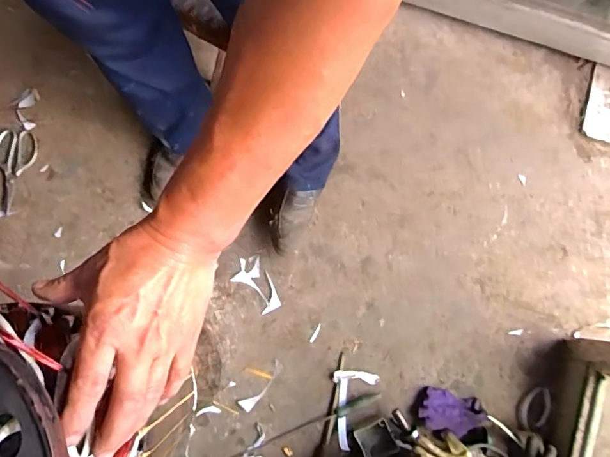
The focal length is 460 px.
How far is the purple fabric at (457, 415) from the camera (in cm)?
97.5
